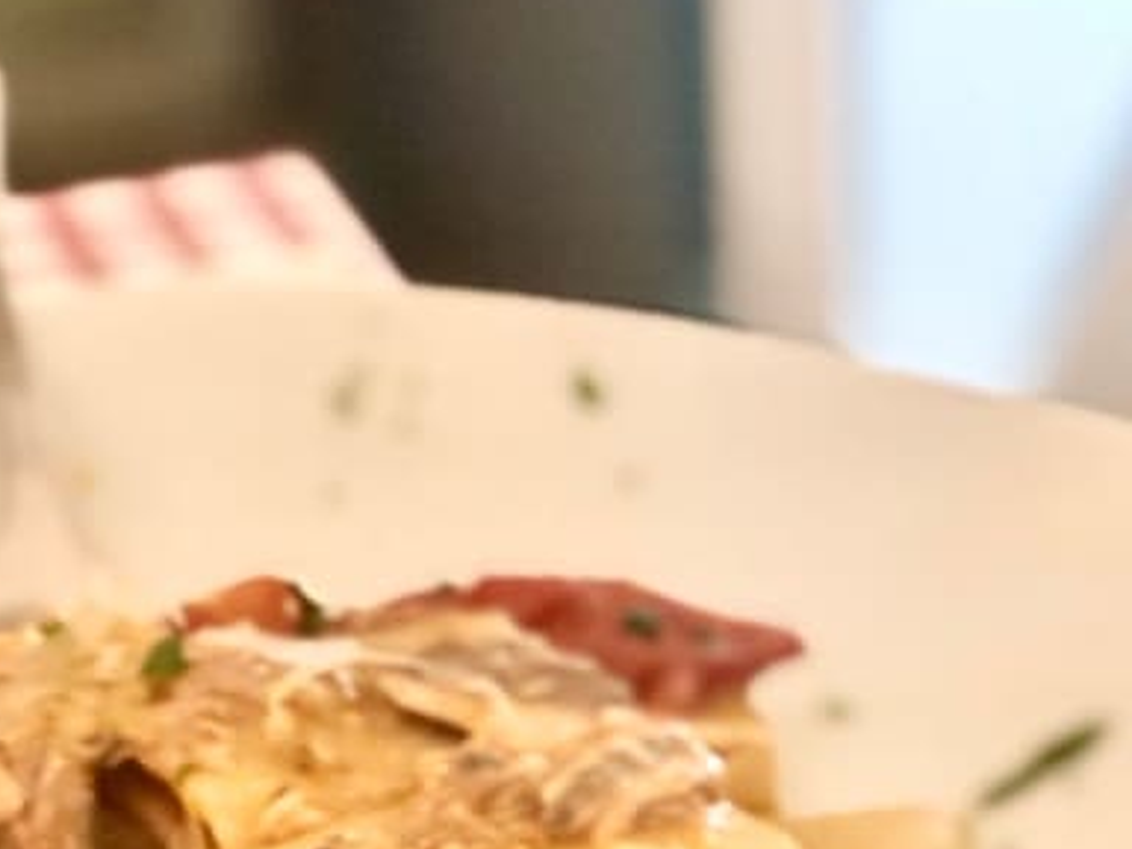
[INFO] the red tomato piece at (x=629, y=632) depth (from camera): 0.578 m.
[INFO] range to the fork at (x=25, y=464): 0.636 m.
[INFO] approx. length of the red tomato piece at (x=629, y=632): 0.052 m.
